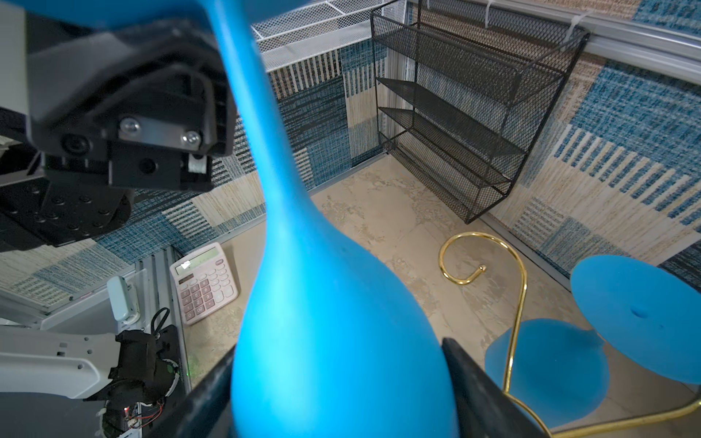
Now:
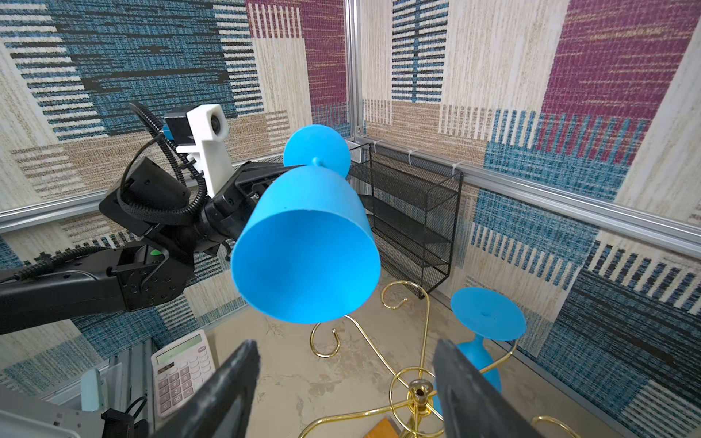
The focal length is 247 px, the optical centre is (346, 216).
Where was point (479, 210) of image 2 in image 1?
[588, 105]
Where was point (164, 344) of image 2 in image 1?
[185, 252]
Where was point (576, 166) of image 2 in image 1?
out of view
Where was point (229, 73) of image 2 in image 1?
out of view
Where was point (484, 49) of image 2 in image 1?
out of view
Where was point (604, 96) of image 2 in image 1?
out of view
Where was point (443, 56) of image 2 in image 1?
out of view
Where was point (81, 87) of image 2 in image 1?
out of view
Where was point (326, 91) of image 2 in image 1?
out of view
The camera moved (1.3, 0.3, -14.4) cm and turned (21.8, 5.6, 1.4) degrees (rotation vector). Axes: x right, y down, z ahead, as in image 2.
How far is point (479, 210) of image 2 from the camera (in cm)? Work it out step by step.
Match in image 1: (588, 105)
Lens distortion: small, but non-square pixels can throw off triangulation
Estimated depth ≈ 59.5 cm
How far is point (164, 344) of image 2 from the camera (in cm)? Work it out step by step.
Match in image 1: (185, 252)
Lens distortion: small, but non-square pixels can throw off triangulation
Estimated depth ≈ 71.6 cm
